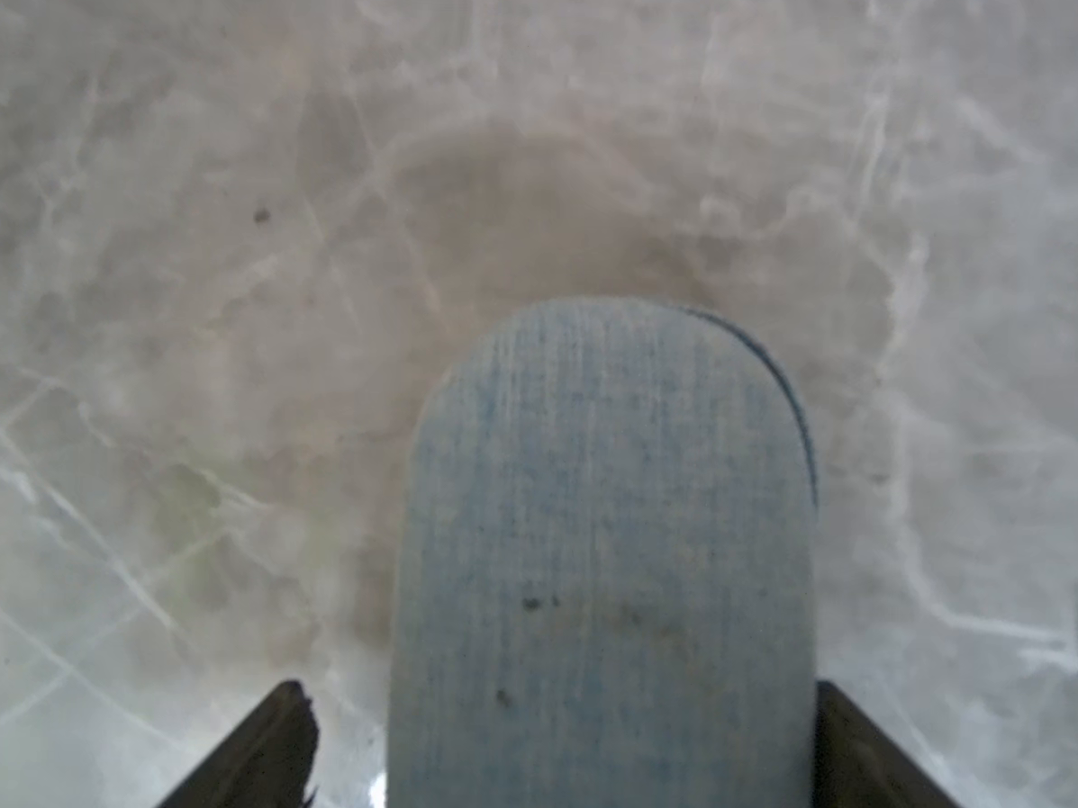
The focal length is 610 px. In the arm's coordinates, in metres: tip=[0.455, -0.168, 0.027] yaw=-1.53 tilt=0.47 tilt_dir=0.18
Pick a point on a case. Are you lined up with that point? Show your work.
Case: at (598, 593)
Spot straight below the gripper: (552, 720)
Gap right in the image ≈ 0.007 m
Gap up in the image ≈ 0.025 m
Image right, in the arm's axes = (cos(yaw), sin(yaw)) = (cos(-1.53), sin(-1.53)) = (0.041, -0.999)
Image up, in the arm's axes = (-sin(yaw), cos(yaw)) = (0.999, 0.041)
Move = gap right * image right + gap up * image up = 0.007 * (0.041, -0.999) + 0.025 * (0.999, 0.041) = (0.025, -0.006) m
Goal = tip + move = (0.455, -0.168) + (0.025, -0.006) = (0.480, -0.174) m
Length of the move = sqrt(0.025^2 + (-0.006)^2) = 0.026 m
Lined up (within 0.02 m)? 0.026 >= 0.02, so no
